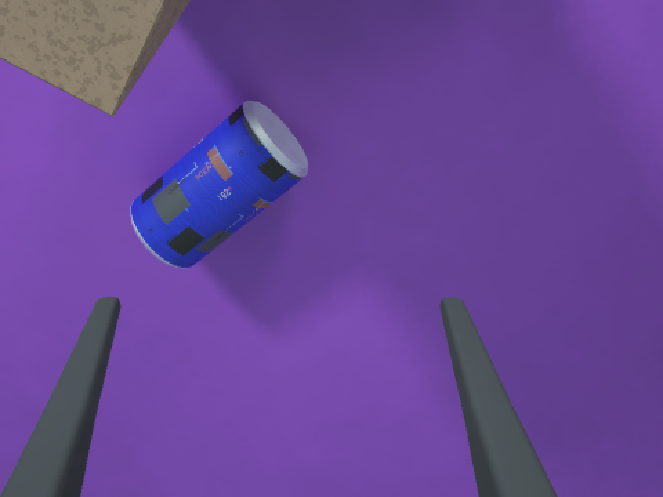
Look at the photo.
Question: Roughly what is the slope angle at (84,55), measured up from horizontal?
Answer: 0 deg.

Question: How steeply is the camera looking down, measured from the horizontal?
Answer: 58 deg.

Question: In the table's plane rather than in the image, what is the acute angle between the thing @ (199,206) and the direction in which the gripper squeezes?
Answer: 42 deg.

